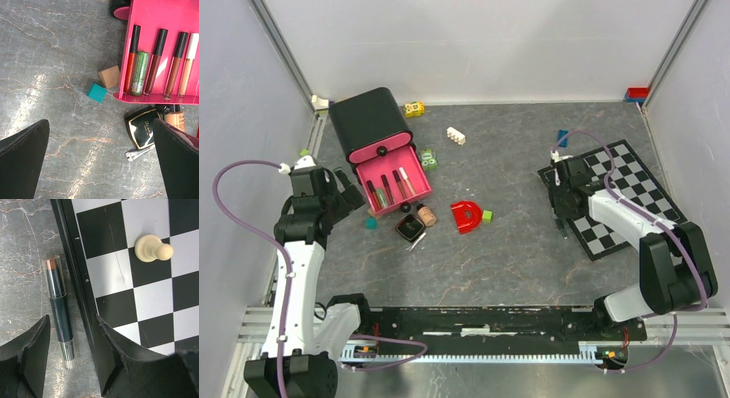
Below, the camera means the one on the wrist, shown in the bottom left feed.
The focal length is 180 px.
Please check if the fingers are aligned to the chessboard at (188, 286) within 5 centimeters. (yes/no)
no
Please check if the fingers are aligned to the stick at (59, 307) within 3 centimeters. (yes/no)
yes
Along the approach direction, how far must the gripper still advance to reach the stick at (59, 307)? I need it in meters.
around 0.017 meters
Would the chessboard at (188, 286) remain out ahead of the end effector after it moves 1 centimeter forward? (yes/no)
yes
